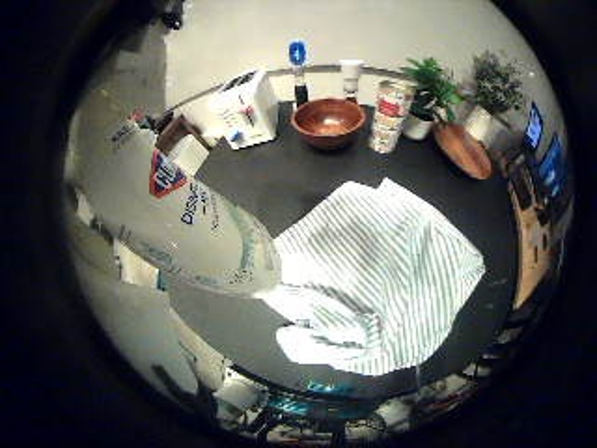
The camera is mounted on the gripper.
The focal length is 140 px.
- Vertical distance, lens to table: 28 centimeters
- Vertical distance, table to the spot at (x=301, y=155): 0 centimeters
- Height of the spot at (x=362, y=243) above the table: 2 centimeters
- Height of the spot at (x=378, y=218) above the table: 3 centimeters
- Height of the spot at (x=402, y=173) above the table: 0 centimeters
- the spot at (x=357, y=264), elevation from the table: 2 centimeters
